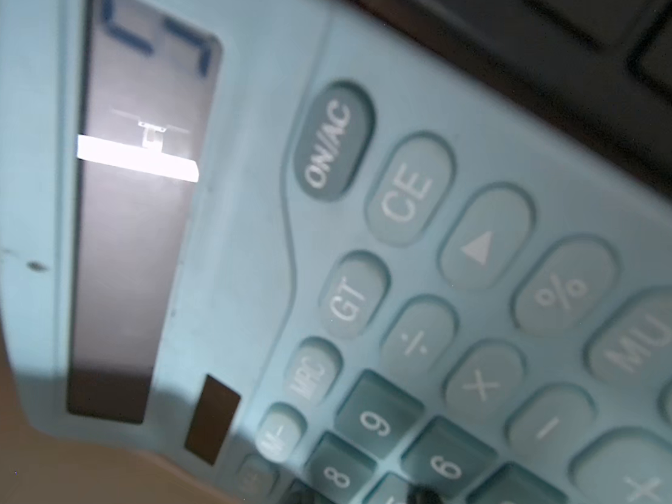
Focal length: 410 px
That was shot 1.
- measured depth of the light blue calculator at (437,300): 2.6 inches
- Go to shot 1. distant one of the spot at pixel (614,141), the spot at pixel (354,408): The spot at pixel (354,408)
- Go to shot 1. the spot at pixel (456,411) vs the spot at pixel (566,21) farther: The spot at pixel (456,411)
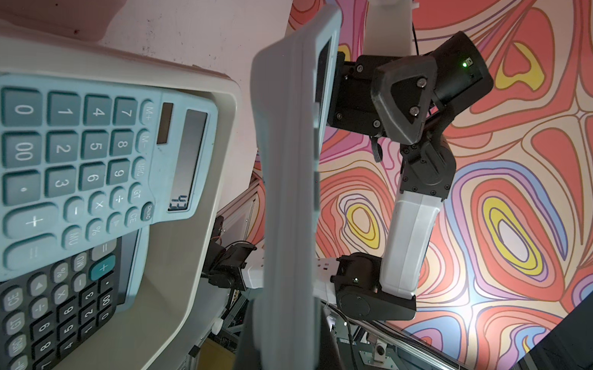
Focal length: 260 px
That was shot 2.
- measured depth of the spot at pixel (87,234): 7.5 inches
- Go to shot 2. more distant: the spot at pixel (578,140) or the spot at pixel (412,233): The spot at pixel (578,140)
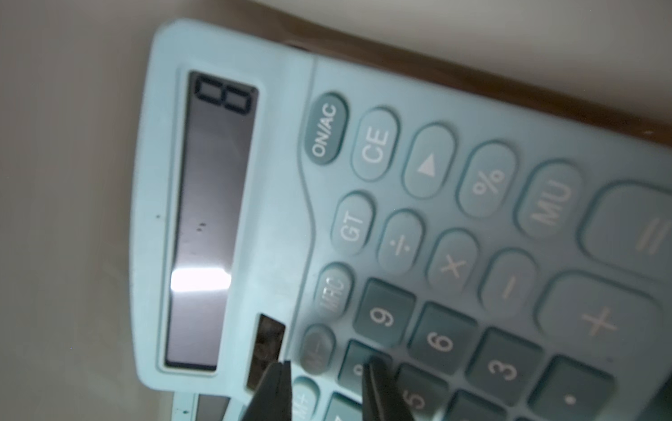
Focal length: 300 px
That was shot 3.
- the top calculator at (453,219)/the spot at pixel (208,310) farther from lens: The spot at pixel (208,310)
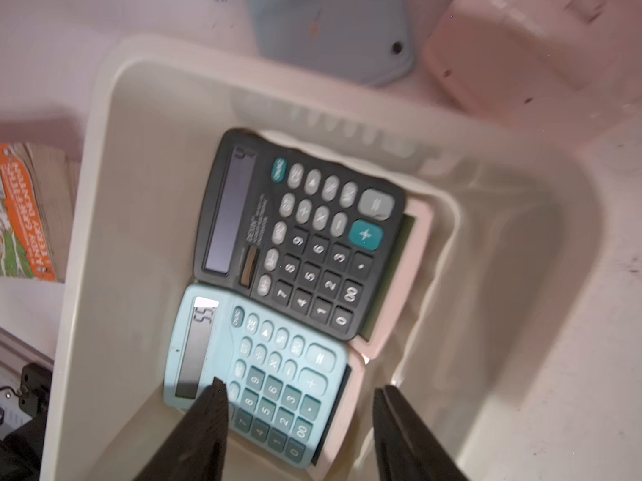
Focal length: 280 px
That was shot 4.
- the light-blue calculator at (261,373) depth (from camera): 9.6 inches
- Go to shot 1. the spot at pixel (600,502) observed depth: 2.8 inches
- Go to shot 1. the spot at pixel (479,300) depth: 2.5 inches
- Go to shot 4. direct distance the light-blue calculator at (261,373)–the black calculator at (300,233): 4.8 inches
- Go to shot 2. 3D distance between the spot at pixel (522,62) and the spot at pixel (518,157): 7.9 inches
